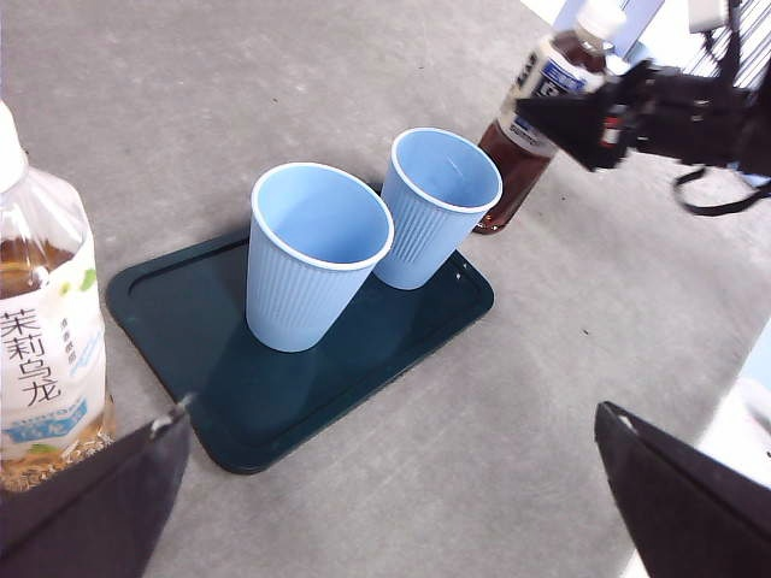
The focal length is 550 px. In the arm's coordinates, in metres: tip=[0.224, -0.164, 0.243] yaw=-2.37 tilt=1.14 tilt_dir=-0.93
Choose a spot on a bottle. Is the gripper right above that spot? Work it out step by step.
Bottle: at (566, 63)
Spot straight below the gripper: below the image
Offset right in the image: about 0.142 m
Offset up in the image: about 0.341 m
Image right, in the arm's axes = (cos(yaw), sin(yaw)) = (cos(-2.37), sin(-2.37)) = (-0.717, -0.697)
Image up, in the arm's axes = (-sin(yaw), cos(yaw)) = (0.697, -0.717)
Move = offset right * image right + offset up * image up = 0.142 * (-0.717, -0.697) + 0.341 * (0.697, -0.717) = (0.136, -0.343) m
Goal = tip + move = (0.224, -0.164) + (0.136, -0.343) = (0.360, -0.507) m
Length of the move = sqrt(0.136^2 + (-0.343)^2) = 0.369 m
Lined up (within 0.02 m)? 0.369 >= 0.02, so no
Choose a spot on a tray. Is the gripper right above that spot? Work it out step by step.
Tray: at (263, 400)
Spot straight below the gripper: below the image
Offset right in the image: about -0.028 m
Offset up in the image: about 0.126 m
Image right, in the arm's axes = (cos(yaw), sin(yaw)) = (cos(-2.37), sin(-2.37)) = (-0.717, -0.697)
Image up, in the arm's axes = (-sin(yaw), cos(yaw)) = (0.697, -0.717)
Move = offset right * image right + offset up * image up = -0.028 * (-0.717, -0.697) + 0.126 * (0.697, -0.717) = (0.108, -0.071) m
Goal = tip + move = (0.224, -0.164) + (0.108, -0.071) = (0.332, -0.235) m
Length of the move = sqrt(0.108^2 + (-0.071)^2) = 0.129 m
Lined up (within 0.02 m)? 0.129 >= 0.02, so no
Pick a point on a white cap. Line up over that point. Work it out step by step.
White cap: at (606, 24)
Spot straight below the gripper: below the image
Offset right in the image: about 0.157 m
Offset up in the image: about 0.345 m
Image right, in the arm's axes = (cos(yaw), sin(yaw)) = (cos(-2.37), sin(-2.37)) = (-0.717, -0.697)
Image up, in the arm's axes = (-sin(yaw), cos(yaw)) = (0.697, -0.717)
Move = offset right * image right + offset up * image up = 0.157 * (-0.717, -0.697) + 0.345 * (0.697, -0.717) = (0.128, -0.357) m
Goal = tip + move = (0.224, -0.164) + (0.128, -0.357) = (0.352, -0.521) m
Length of the move = sqrt(0.128^2 + (-0.357)^2) = 0.379 m
Lined up before the move (within 0.02 m)? 0.379 >= 0.02, so no
